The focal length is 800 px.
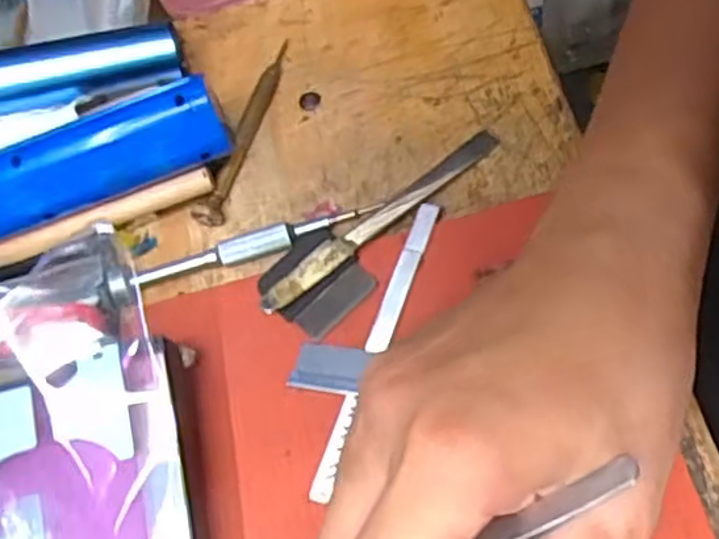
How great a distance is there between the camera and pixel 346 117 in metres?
0.377

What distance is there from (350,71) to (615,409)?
24.1 cm

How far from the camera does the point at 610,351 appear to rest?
7.92 inches

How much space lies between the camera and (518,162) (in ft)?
1.119

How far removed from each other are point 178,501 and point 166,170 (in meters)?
0.137

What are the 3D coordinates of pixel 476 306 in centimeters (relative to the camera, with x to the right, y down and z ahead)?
(3.4, 1.1, 22.6)

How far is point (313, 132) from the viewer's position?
37.8 centimetres

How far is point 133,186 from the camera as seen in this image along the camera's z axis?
344 mm

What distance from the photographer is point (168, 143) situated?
0.338 m

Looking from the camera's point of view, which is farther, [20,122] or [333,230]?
[20,122]

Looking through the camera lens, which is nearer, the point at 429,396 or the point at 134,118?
the point at 429,396

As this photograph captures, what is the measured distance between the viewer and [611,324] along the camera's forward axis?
204 mm

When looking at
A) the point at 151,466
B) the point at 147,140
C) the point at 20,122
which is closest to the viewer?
the point at 151,466

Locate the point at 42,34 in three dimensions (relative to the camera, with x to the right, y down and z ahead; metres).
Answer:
(-0.207, -0.155, 0.534)

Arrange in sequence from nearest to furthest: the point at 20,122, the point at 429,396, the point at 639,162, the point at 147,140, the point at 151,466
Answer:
the point at 429,396 → the point at 639,162 → the point at 151,466 → the point at 147,140 → the point at 20,122

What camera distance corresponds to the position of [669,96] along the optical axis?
0.836 ft

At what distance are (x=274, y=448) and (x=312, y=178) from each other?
0.124m

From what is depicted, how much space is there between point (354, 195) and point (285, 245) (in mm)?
38

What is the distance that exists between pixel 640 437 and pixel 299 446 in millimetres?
142

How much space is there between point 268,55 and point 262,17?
2.6cm

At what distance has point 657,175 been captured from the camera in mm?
232

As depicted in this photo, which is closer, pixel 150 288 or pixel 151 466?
pixel 151 466

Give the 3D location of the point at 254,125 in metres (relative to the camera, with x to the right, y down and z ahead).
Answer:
(-0.050, -0.069, 0.383)
